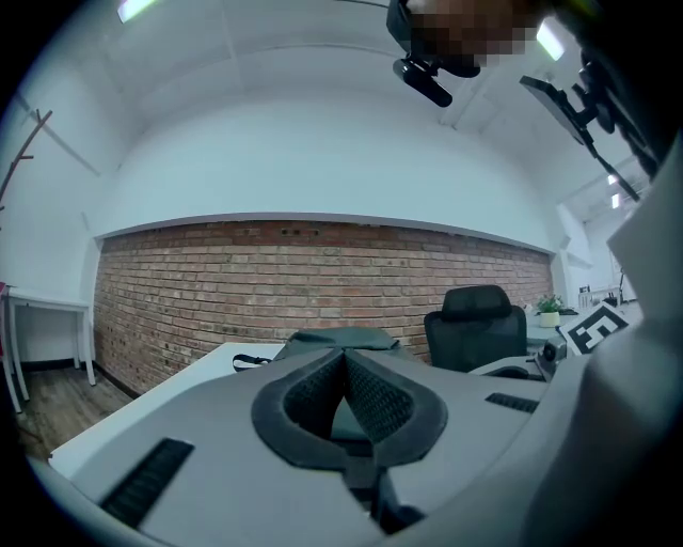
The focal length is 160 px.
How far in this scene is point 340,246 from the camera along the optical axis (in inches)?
38.18

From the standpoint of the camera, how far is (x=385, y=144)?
104.4cm

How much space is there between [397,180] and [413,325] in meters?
0.956

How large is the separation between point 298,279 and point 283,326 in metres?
0.276

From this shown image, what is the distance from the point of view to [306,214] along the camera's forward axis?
2.805 ft

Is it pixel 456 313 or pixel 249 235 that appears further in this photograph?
pixel 249 235

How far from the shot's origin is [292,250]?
92.8 cm

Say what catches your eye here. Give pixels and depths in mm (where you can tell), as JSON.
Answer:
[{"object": "backpack", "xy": [338, 341]}, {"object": "red brick wall", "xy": [320, 278], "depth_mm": 914}]

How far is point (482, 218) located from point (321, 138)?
1.401m

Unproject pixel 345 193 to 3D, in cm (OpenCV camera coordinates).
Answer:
(0.8, -44.8, 89.6)

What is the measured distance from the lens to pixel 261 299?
2.777 feet

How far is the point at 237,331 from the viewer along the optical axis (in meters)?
0.789

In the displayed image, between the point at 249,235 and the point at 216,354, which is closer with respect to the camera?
the point at 216,354

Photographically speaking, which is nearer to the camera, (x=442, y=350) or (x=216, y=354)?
(x=216, y=354)

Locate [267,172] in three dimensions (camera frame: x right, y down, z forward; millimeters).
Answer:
(-479, -610, 865)

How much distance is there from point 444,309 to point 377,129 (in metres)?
1.434

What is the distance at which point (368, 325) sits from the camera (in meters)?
0.892

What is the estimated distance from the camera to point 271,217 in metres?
0.865
